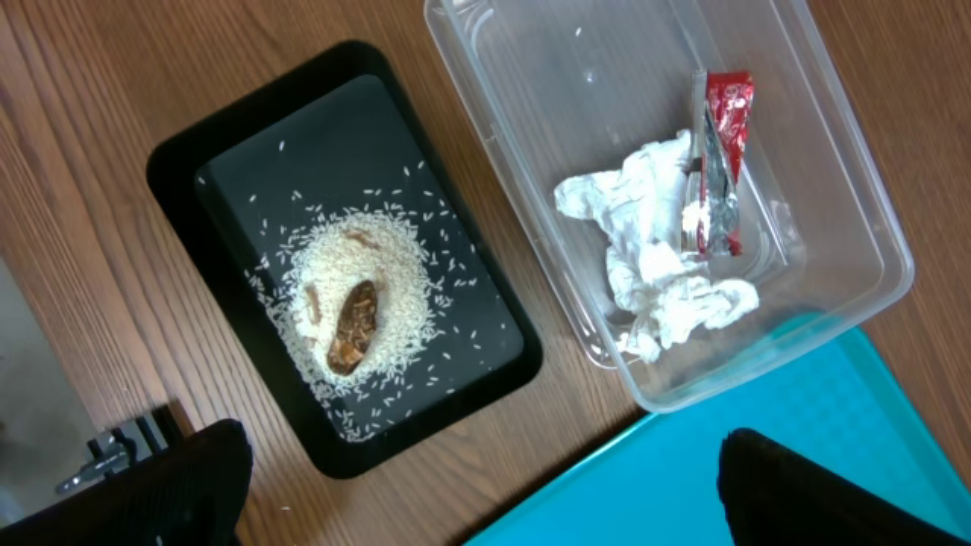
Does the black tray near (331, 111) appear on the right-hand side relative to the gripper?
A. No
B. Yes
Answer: A
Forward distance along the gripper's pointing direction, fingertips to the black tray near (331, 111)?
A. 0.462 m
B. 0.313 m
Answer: B
